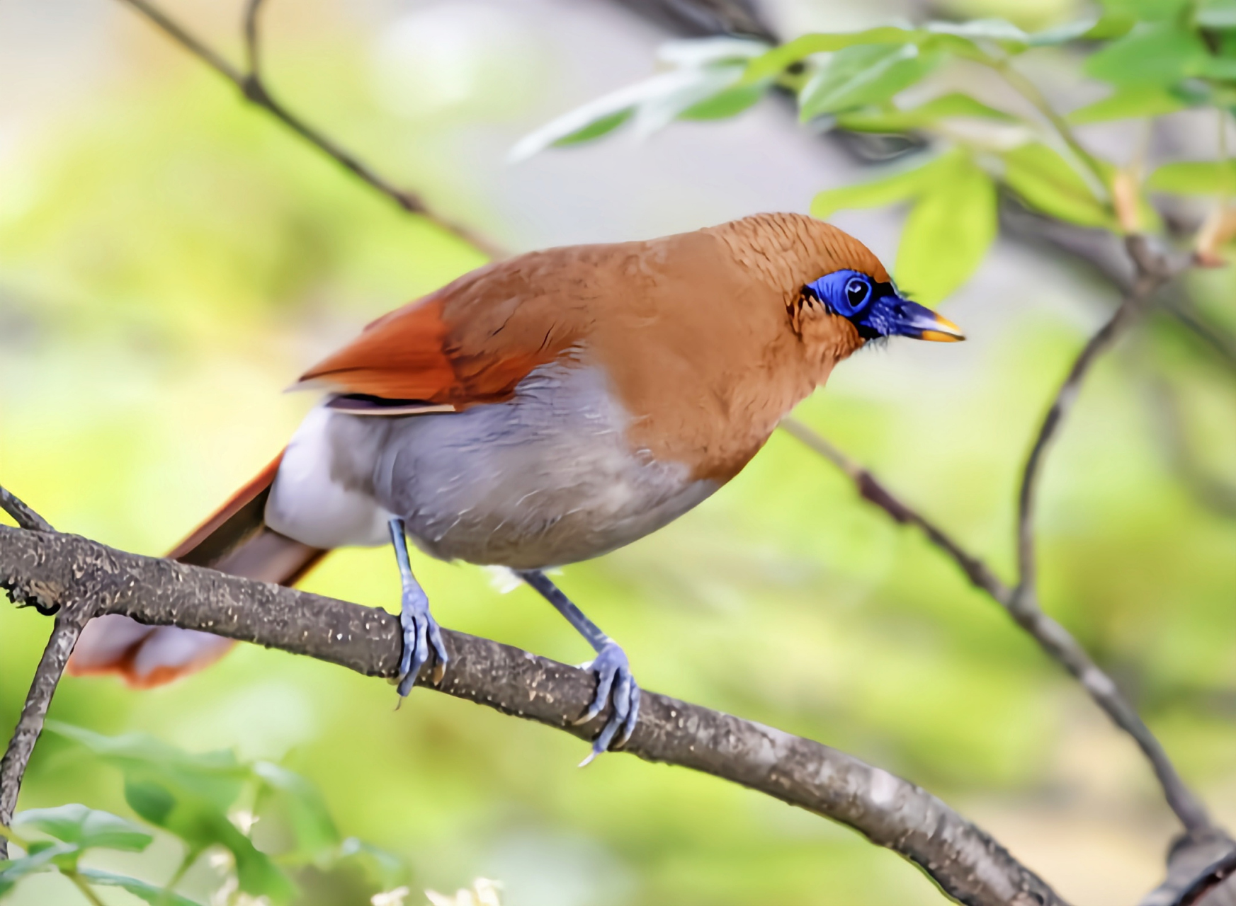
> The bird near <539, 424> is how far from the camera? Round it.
41 centimetres
